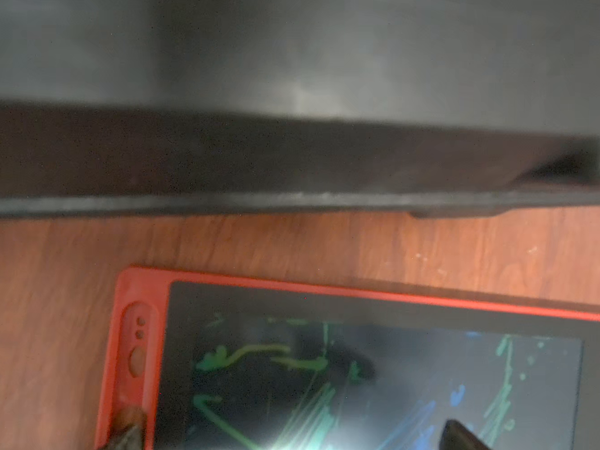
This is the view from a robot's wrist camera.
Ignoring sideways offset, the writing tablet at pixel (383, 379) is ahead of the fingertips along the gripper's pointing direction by 2.0 centimetres.
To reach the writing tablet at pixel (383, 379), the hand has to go right.
